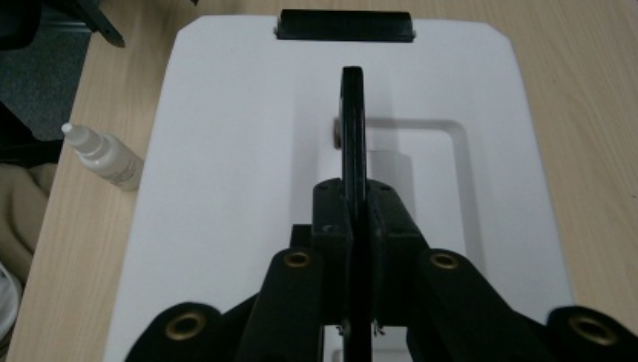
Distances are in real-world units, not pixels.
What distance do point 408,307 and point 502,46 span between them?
15.7 centimetres

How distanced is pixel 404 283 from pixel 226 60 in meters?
0.138

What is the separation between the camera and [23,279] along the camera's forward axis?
0.343 m

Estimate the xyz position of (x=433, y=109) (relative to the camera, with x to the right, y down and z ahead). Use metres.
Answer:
(0.054, -0.034, 0.159)

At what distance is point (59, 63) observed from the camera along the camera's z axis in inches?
42.91

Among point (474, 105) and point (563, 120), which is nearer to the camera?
point (474, 105)

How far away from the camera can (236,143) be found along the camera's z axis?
0.149m

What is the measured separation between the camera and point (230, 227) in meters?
0.135

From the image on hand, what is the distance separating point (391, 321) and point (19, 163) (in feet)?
1.844

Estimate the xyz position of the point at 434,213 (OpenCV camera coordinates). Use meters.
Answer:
(0.051, 0.014, 0.146)

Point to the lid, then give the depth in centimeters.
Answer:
(238, 151), 14.7 centimeters

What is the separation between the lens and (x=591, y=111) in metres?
0.329

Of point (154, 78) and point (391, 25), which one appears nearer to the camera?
point (391, 25)

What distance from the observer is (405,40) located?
17.2 cm

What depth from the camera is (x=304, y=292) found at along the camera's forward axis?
2.36 inches

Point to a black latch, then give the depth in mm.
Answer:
(345, 26), 171 mm

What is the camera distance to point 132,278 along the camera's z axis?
0.127m

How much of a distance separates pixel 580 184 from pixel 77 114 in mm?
473

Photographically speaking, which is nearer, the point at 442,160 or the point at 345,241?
the point at 345,241
